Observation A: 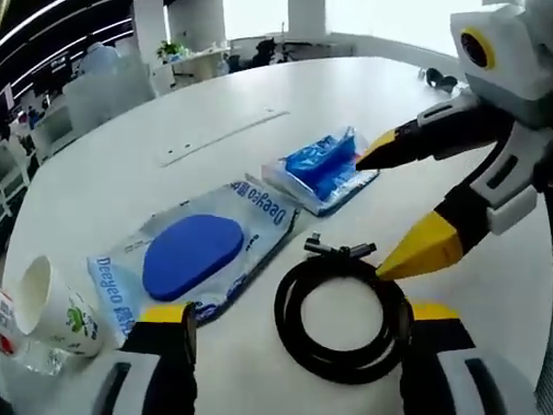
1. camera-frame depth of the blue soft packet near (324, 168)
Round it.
0.27 m
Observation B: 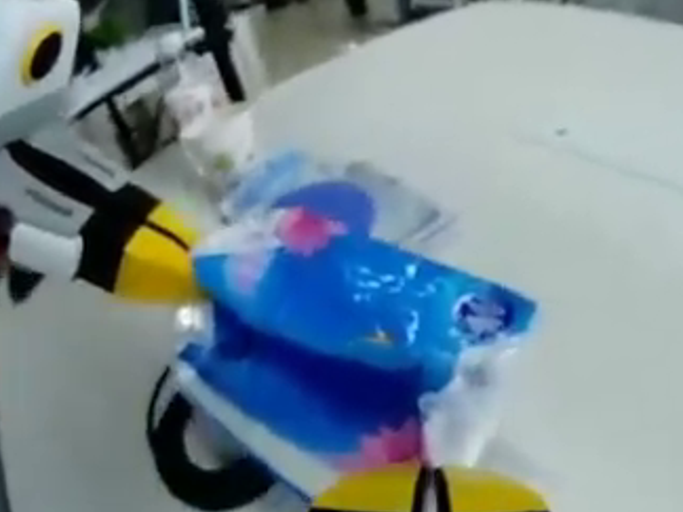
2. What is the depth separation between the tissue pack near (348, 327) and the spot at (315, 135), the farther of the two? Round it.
0.35 m
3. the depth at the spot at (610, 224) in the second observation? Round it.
0.28 m
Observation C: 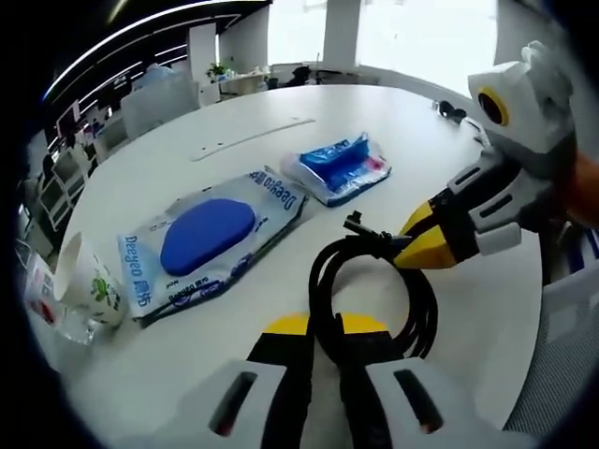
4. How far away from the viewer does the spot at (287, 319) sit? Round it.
0.10 m
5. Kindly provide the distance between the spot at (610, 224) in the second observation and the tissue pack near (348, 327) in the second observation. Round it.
0.23 m
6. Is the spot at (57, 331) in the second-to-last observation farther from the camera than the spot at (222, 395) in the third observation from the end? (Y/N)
Y
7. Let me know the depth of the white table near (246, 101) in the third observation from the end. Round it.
0.55 m
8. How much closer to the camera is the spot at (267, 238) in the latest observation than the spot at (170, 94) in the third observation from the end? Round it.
0.57 m
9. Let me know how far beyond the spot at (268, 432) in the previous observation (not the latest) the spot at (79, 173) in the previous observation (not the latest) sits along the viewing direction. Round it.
0.03 m
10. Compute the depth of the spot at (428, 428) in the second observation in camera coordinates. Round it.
0.13 m
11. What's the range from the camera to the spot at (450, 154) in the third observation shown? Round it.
0.37 m
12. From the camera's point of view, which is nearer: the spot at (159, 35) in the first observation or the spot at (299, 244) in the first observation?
The spot at (299, 244) in the first observation
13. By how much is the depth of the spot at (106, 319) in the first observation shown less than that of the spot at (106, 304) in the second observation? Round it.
0.25 m
